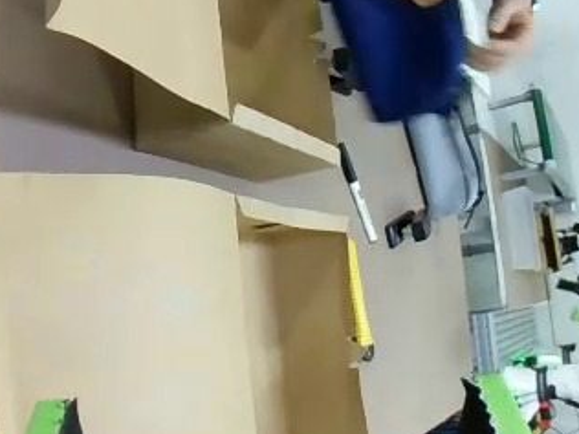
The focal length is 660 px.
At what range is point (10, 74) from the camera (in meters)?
0.391

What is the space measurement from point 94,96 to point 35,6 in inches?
3.08

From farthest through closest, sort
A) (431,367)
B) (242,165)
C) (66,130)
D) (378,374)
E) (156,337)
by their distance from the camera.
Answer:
(431,367) > (378,374) > (242,165) > (66,130) > (156,337)

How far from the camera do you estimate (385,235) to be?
89.1cm

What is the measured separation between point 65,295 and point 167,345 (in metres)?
0.073

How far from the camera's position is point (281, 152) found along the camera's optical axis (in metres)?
0.524

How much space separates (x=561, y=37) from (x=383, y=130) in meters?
2.660

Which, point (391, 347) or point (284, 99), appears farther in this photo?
point (391, 347)

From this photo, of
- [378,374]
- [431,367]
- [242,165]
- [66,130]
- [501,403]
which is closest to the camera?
[501,403]

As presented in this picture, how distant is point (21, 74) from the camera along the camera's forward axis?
40.0 cm

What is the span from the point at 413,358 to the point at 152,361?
0.639m

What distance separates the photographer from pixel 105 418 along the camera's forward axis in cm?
31.0

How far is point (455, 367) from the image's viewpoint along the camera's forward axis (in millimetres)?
1096

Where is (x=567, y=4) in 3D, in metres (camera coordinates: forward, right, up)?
(2.993, 1.386, 1.051)

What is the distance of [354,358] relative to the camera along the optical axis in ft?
1.959

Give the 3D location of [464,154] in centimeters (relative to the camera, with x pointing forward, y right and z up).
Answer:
(109.1, 29.5, 10.5)

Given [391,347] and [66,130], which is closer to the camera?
[66,130]

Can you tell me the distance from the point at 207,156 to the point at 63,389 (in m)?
0.262

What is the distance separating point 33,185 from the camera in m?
0.308

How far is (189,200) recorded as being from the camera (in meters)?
0.400

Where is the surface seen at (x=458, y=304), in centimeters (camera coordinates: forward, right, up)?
(115.0, 30.3, -15.4)

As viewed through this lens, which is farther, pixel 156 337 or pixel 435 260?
pixel 435 260

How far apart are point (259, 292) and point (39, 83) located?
286 mm
